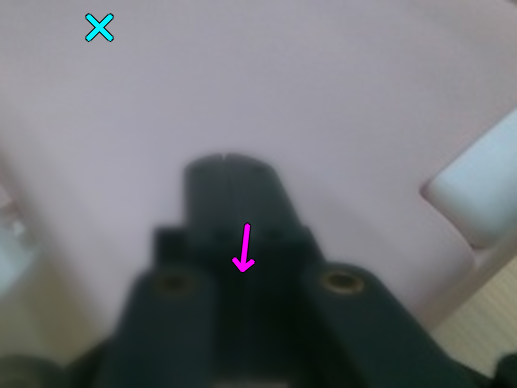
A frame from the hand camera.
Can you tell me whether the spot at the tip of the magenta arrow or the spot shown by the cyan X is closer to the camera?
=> The spot at the tip of the magenta arrow.
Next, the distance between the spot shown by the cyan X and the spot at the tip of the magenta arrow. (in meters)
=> About 0.109 meters.
